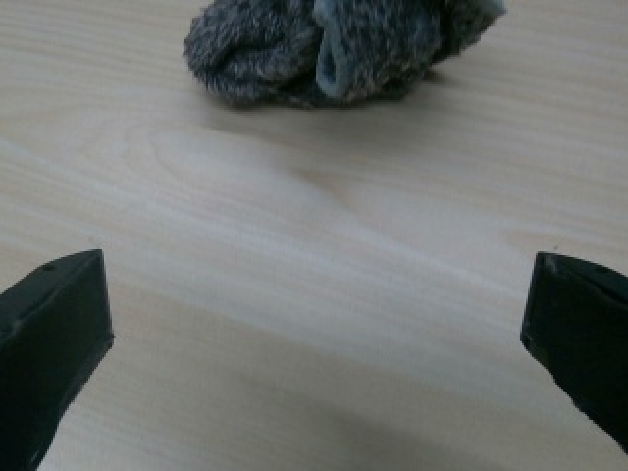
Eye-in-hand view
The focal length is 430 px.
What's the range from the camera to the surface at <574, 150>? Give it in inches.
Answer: 7.6 inches
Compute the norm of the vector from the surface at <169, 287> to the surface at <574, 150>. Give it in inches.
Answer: 7.1 inches
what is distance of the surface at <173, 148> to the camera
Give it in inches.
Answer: 7.4 inches
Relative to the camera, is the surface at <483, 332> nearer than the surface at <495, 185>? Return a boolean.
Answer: True
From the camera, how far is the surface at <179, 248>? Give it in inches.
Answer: 6.5 inches
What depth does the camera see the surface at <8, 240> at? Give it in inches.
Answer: 6.5 inches
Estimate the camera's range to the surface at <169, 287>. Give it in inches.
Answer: 6.2 inches
